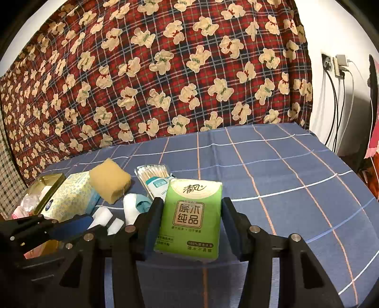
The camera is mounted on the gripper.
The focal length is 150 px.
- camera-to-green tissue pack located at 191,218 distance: 104 millimetres
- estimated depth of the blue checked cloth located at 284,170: 228 millimetres
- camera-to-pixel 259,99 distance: 384 millimetres
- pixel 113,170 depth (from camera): 230 millimetres
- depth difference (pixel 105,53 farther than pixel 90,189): 60 millimetres
